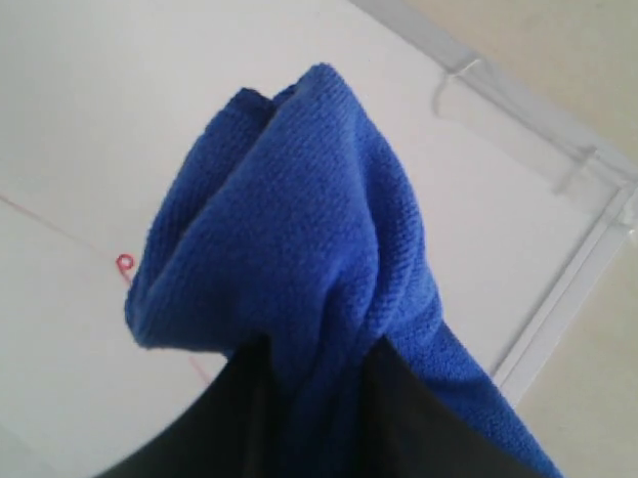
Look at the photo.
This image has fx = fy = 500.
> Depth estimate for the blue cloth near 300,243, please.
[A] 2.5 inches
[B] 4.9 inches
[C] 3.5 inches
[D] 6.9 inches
C
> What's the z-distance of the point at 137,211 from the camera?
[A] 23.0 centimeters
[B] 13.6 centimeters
A
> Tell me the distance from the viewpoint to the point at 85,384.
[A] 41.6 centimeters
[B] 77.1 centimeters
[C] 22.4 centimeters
C
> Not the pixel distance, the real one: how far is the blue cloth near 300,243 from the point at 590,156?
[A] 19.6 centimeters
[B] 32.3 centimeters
A
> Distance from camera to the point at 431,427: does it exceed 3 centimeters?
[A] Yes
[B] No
A
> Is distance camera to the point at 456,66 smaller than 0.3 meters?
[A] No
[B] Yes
B
